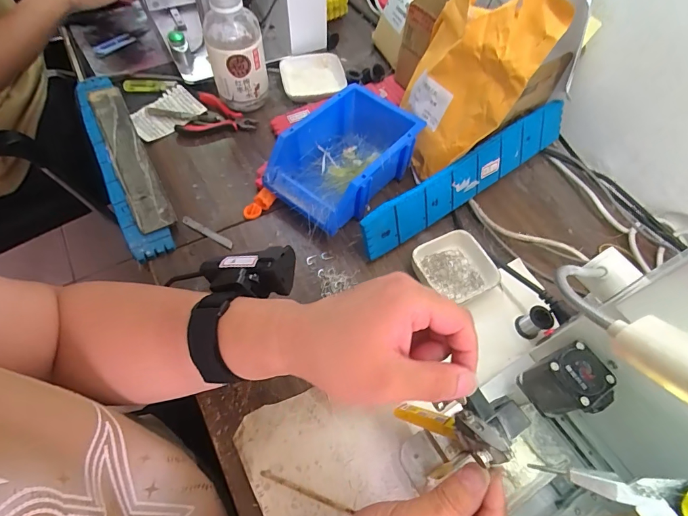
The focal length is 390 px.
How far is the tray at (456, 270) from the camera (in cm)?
46.1
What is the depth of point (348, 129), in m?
0.47
